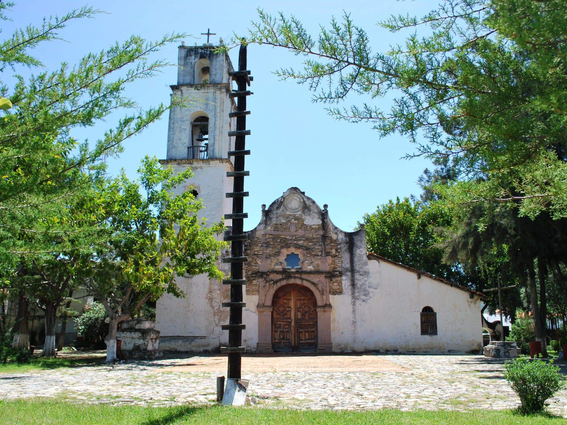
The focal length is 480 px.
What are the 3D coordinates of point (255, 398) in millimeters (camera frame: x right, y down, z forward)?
(-419, 2830, 7284)

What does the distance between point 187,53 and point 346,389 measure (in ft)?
55.0

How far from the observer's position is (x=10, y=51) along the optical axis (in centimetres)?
504

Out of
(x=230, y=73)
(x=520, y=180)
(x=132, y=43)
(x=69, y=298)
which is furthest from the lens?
(x=69, y=298)

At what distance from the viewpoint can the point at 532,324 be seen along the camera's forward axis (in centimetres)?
2227

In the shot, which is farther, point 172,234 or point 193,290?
point 193,290

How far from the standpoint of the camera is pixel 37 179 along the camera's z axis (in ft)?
15.9

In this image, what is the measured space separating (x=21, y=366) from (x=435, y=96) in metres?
13.0

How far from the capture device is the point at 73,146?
19.9 ft

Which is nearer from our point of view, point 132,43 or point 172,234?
point 132,43

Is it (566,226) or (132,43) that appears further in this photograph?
(566,226)

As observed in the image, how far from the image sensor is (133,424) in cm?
536

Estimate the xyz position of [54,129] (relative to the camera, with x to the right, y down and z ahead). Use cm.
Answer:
(-238, -86, 497)

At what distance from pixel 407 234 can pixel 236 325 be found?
22.8 m

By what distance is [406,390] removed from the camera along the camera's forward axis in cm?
819

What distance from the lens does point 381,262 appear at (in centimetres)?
1912

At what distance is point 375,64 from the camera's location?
4530 mm

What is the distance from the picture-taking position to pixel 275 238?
19174 mm

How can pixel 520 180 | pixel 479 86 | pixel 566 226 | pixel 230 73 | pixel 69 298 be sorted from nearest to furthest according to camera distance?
pixel 479 86 < pixel 230 73 < pixel 520 180 < pixel 566 226 < pixel 69 298

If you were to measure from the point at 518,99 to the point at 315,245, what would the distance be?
15.4 m

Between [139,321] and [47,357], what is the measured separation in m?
3.71

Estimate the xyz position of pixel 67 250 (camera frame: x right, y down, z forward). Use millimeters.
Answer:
(-2696, 470, 5987)

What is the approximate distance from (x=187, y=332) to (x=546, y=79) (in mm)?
16496
